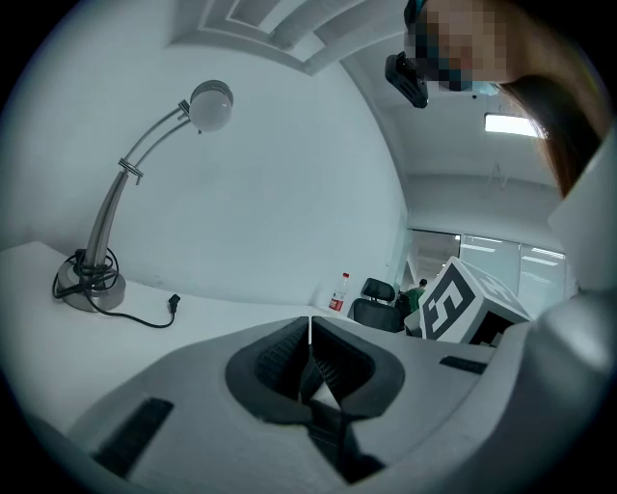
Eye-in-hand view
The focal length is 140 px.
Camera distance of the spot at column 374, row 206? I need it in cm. 112.6 centimeters.
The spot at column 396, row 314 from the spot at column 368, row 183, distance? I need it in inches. 47.7 inches.
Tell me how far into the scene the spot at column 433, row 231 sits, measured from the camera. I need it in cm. 204.3 centimeters.
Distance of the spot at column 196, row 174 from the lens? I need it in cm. 32.0 centimeters.
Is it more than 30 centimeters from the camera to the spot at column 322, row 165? Yes.
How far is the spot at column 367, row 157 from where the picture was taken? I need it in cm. 95.8 centimeters.
